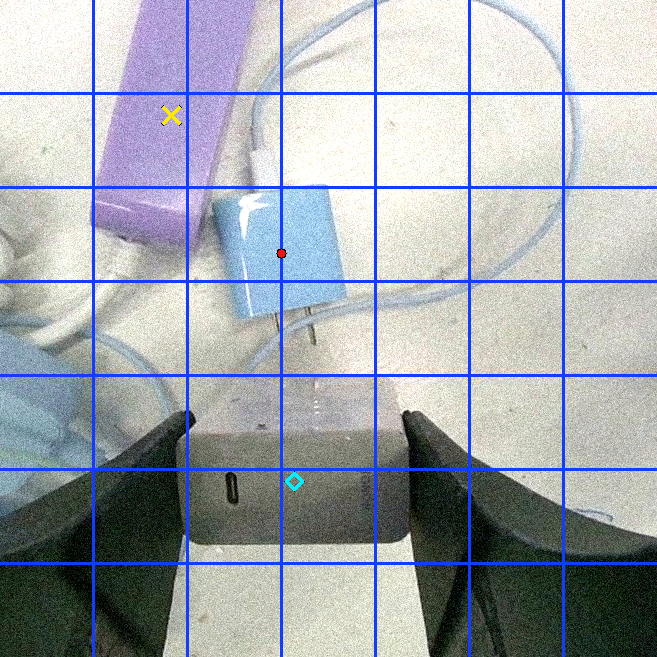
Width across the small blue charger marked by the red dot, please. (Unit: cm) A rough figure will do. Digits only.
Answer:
4
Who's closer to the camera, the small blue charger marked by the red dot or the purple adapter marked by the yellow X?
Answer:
purple adapter
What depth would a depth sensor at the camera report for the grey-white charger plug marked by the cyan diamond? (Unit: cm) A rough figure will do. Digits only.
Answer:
12
